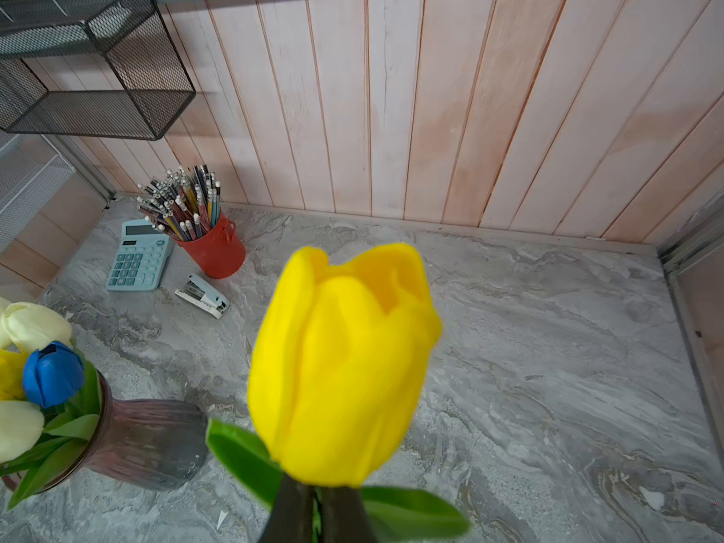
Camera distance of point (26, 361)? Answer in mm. Point (26, 361) sits about 175 mm away.
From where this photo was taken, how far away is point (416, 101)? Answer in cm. Point (416, 101) sits about 43.0 cm away.
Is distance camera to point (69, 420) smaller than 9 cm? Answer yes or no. no
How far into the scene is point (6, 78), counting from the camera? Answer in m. Its depth is about 0.426 m.
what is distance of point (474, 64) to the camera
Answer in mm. It's about 384 mm away.
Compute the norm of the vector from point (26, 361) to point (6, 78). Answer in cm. Around 58.0 cm, point to point.
